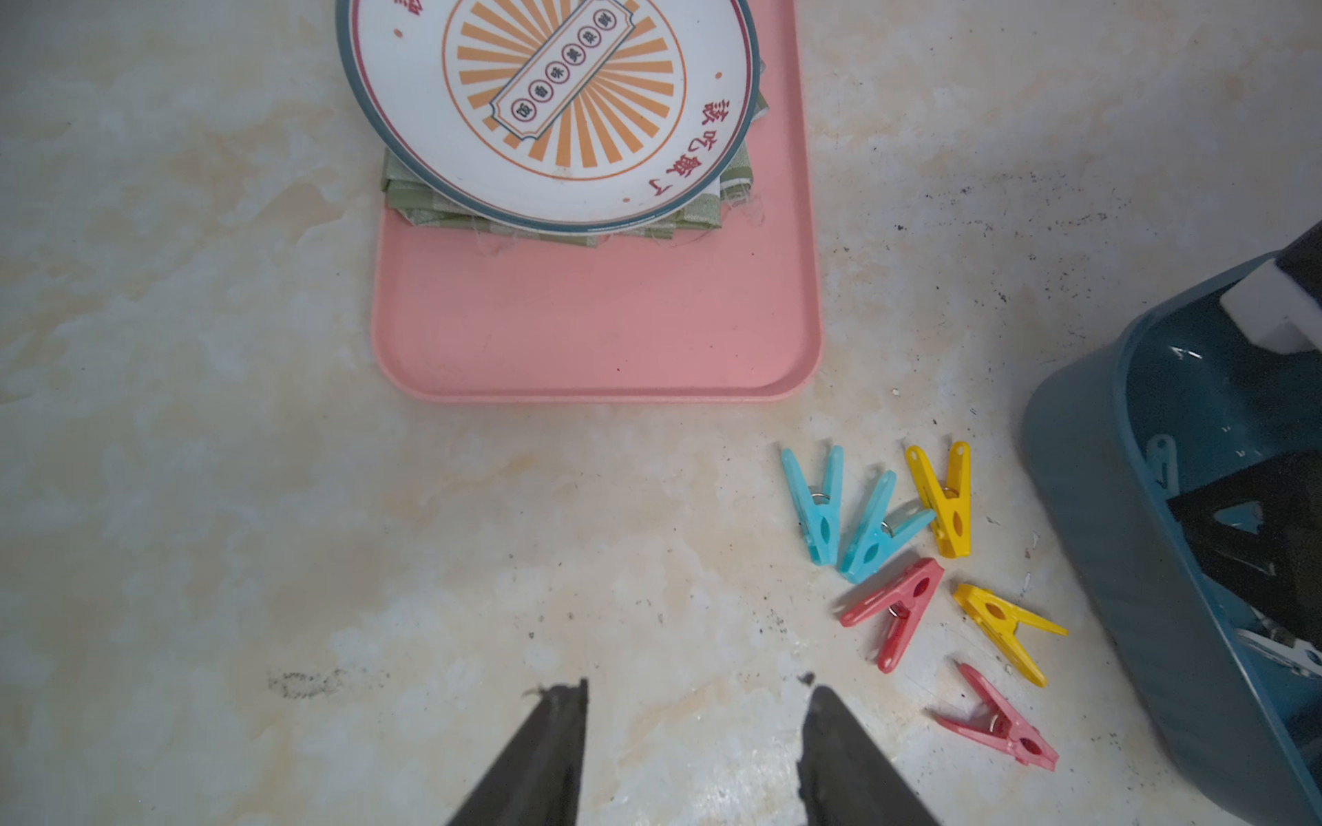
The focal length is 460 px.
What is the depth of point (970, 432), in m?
0.249
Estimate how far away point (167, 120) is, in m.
0.232
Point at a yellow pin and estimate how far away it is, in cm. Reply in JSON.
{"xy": [998, 615], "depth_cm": 22.6}
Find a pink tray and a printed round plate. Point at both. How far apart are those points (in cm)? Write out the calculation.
Pink tray: pixel (502, 319), depth ≈ 23.1 cm
Printed round plate: pixel (567, 113), depth ≈ 23.6 cm
Gap across the image ≈ 10.5 cm
Depth gap = 23.6 − 23.1 = 0.5 cm
Straight-line distance = √(gap across the image² + depth gap²) = √(10.5² + 0.5²) = 10.5 cm
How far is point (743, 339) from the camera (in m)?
0.242
